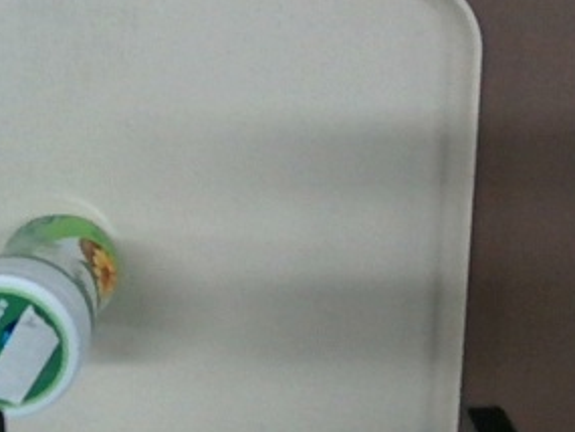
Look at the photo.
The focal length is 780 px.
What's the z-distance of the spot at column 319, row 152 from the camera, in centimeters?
34.5
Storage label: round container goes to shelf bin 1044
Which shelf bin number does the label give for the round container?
bin 1044
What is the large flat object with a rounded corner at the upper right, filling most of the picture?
a tray
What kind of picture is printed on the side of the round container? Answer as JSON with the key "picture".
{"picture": "flower"}
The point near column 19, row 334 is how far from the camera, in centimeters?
27.4
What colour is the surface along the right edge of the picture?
brown
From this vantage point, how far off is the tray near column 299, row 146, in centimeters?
34.4
